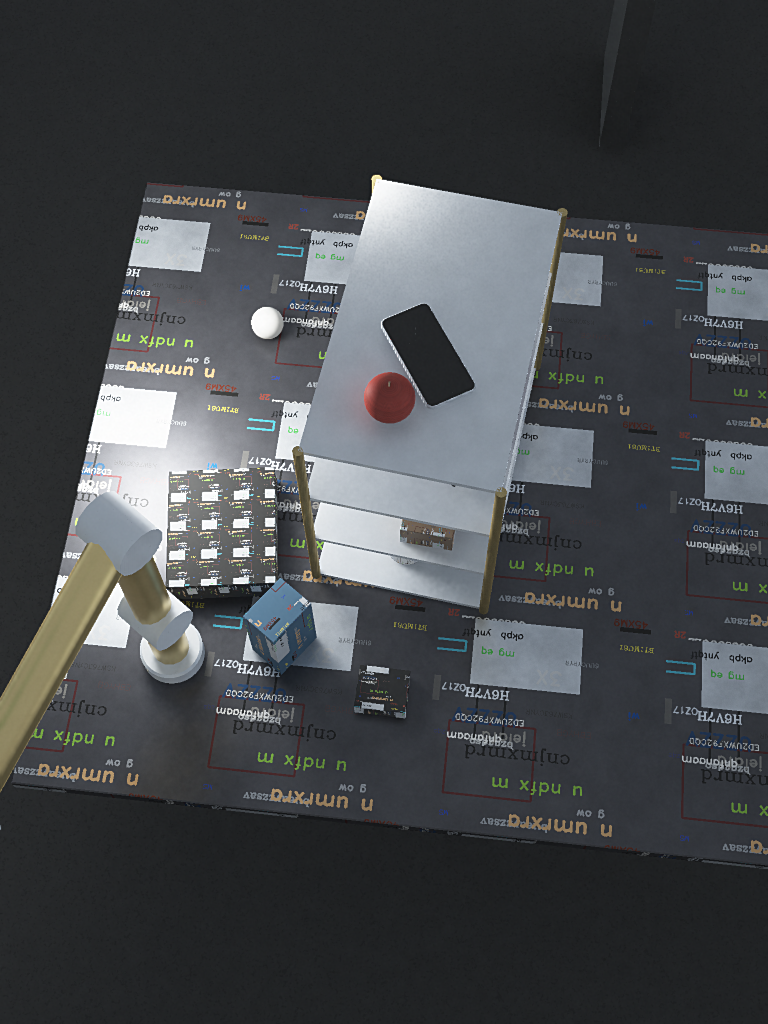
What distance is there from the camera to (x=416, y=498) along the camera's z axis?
2.002 meters

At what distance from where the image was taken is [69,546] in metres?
2.303

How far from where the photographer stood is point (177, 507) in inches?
89.38

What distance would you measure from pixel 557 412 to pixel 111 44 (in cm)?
205.2

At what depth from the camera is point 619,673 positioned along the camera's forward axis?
2198 millimetres

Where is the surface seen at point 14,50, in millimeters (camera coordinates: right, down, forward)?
(-1010, -1261, 3767)

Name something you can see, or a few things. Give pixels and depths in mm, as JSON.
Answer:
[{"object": "ball", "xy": [267, 323], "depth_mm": 2421}, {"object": "phone", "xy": [428, 356], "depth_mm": 1924}]

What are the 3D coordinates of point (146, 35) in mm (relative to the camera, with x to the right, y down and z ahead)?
(-652, -1308, 3784)

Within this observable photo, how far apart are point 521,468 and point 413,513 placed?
1.365ft

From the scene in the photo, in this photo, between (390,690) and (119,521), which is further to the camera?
(390,690)

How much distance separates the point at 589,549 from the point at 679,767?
1.265ft

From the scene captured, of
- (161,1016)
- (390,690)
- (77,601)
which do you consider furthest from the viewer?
(161,1016)

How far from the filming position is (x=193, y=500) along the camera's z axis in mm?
2275

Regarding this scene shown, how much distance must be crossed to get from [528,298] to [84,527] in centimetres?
70.5

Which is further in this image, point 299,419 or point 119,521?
point 299,419

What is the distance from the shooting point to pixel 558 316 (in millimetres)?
2481

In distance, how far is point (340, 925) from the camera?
278.4 cm

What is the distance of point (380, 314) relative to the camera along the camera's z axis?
196.4 centimetres
